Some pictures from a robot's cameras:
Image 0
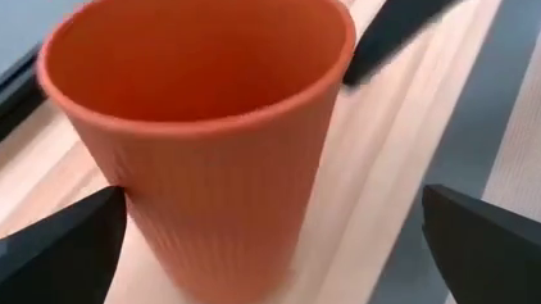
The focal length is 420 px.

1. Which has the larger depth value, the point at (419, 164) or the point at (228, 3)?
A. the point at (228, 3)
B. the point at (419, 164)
B
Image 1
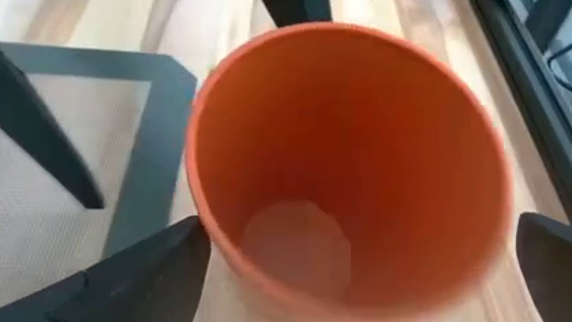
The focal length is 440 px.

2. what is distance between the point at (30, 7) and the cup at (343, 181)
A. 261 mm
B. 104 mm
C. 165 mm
A
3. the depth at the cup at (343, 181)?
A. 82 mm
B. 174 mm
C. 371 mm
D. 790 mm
B
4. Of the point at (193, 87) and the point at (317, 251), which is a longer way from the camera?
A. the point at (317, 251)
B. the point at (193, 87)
B
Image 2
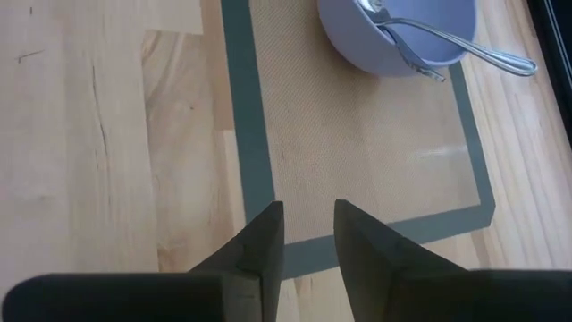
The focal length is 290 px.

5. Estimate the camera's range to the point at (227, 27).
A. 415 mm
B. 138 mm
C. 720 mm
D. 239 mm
D
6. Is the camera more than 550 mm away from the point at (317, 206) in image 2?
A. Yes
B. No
B
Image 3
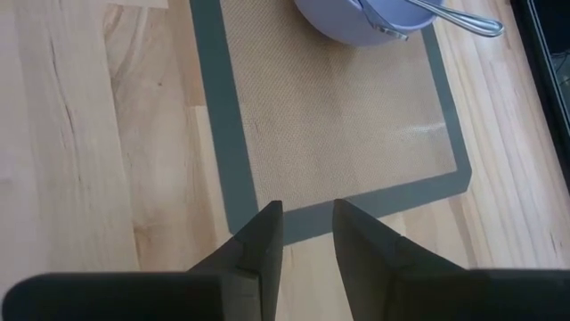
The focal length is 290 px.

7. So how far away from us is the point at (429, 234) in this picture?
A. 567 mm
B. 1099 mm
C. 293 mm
C
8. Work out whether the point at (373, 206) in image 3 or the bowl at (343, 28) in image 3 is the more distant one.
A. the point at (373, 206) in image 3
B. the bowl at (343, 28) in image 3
A
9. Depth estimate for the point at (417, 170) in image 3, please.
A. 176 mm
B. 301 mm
B
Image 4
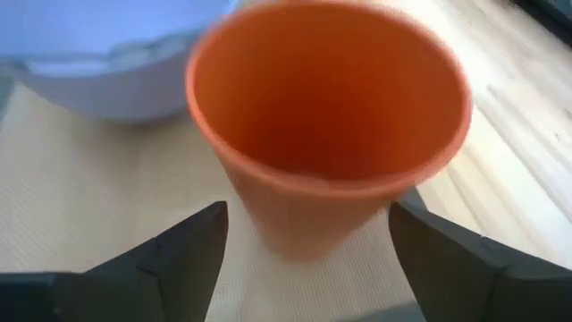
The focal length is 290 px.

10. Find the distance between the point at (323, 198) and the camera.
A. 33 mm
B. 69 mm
B
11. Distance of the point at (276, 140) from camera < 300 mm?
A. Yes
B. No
A
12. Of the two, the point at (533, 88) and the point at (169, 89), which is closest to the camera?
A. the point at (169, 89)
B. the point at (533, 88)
A
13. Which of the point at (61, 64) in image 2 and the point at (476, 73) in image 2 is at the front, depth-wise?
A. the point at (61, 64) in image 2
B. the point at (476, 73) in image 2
A
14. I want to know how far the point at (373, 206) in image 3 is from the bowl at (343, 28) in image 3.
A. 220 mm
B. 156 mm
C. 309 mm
B
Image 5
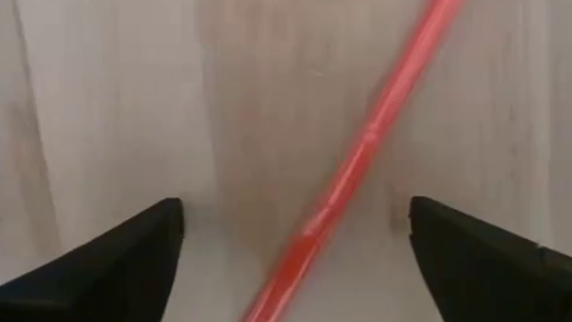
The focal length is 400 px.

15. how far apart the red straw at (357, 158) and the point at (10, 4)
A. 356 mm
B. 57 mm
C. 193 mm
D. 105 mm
D
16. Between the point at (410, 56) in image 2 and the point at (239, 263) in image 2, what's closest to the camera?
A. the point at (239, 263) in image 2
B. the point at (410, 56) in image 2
A
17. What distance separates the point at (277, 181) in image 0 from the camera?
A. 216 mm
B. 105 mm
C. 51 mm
B
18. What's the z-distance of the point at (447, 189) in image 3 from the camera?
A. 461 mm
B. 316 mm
B
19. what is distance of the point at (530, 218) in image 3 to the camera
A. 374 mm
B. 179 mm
A
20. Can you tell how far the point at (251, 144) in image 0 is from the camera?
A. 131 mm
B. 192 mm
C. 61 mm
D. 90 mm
D
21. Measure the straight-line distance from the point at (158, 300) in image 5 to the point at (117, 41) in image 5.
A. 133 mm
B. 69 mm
B
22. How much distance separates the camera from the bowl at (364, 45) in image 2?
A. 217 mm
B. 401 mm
A
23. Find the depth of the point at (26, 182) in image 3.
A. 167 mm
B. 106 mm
A
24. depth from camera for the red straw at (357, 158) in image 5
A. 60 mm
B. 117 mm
B
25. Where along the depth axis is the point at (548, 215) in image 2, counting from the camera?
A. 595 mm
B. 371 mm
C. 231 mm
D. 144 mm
B
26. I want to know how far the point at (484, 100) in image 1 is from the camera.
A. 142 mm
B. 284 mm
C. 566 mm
B
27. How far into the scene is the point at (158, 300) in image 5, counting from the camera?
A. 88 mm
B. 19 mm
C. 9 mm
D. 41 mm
A
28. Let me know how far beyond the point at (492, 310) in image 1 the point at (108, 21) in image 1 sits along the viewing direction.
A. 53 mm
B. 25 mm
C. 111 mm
C
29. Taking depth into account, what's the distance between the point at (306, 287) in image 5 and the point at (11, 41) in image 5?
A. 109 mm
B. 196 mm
A
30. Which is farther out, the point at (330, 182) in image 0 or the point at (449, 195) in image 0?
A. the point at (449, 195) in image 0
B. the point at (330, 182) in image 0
B
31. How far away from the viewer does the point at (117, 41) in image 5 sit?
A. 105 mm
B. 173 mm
A
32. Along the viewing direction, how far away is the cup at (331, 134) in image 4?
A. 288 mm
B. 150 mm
B
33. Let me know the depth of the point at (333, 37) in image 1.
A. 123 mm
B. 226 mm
A
